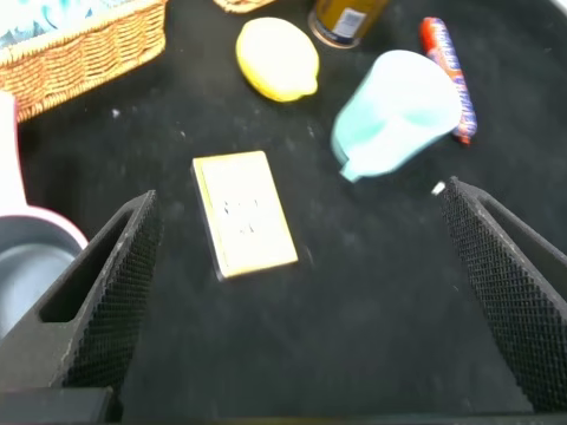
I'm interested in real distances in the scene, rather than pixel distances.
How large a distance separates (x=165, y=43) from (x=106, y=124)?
10.7cm

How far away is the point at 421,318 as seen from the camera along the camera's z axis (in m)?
0.334

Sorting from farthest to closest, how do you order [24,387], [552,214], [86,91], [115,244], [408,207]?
[552,214] → [408,207] → [86,91] → [115,244] → [24,387]

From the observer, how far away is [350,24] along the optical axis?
0.409 metres

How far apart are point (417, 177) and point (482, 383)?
0.198 m

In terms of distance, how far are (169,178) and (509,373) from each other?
0.340 metres

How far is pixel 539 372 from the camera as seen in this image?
8.2 centimetres

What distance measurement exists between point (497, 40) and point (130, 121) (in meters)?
0.515

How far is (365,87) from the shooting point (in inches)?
12.11

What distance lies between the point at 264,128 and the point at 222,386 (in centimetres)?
22.4

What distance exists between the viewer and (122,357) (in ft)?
0.289

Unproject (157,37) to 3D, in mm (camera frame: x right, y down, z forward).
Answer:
(-112, -156, 332)

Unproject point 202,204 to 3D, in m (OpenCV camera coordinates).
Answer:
(-0.064, -0.006, 0.299)

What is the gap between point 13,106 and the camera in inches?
8.78

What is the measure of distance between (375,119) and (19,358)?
0.929 ft

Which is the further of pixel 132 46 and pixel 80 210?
pixel 132 46

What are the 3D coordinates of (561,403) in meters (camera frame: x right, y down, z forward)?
(0.055, 0.038, 0.076)

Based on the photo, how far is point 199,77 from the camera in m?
0.357

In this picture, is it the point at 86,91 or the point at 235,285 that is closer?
the point at 235,285

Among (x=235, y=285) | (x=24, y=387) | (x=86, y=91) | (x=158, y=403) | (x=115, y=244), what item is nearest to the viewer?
(x=24, y=387)

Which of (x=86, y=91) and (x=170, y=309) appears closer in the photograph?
(x=170, y=309)

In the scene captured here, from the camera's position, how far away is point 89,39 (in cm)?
26.9

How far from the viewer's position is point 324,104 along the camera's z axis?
396 mm
